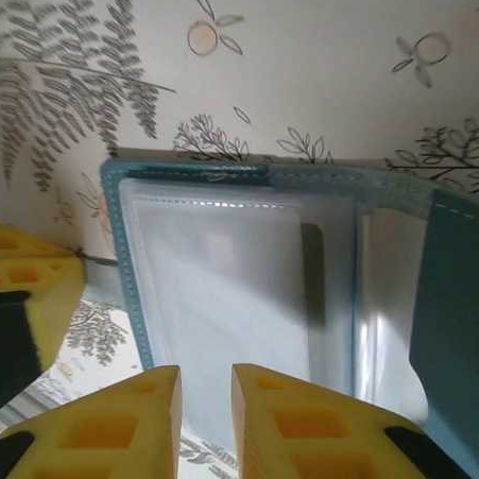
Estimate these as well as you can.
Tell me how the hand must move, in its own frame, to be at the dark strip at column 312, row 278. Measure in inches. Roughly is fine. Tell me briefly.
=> 1 inch to the right, 0 inches up and 1 inch forward to get there.
